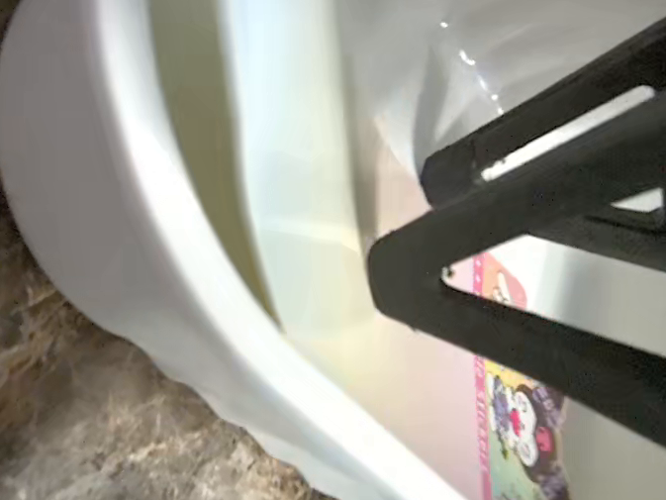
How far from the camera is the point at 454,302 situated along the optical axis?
13.9 cm

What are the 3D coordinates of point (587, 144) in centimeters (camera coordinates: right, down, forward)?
(4.0, -1.7, 11.6)

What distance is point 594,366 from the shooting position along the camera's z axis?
129mm

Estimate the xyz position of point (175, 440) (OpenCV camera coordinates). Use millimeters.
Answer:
(-34, 37, 139)

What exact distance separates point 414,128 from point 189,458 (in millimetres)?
114

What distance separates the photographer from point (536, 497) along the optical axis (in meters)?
0.221

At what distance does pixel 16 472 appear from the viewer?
0.114 m

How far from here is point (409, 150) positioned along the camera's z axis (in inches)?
7.99

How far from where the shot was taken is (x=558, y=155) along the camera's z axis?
0.120m

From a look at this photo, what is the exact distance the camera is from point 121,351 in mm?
131

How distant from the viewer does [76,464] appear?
0.400ft

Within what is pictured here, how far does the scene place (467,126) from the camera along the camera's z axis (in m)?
0.227

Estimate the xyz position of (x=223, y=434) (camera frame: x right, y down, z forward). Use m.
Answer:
(-0.026, 0.038, 0.148)
